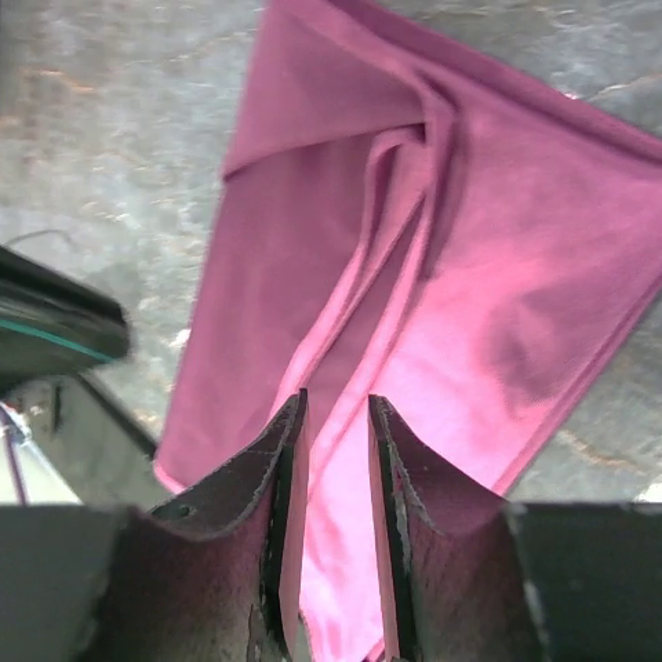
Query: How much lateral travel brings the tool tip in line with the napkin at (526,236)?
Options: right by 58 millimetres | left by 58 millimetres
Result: right by 58 millimetres
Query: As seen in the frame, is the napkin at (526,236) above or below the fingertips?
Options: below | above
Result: above
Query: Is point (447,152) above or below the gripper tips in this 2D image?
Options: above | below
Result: above
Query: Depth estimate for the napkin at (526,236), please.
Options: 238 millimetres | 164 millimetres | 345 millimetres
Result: 164 millimetres
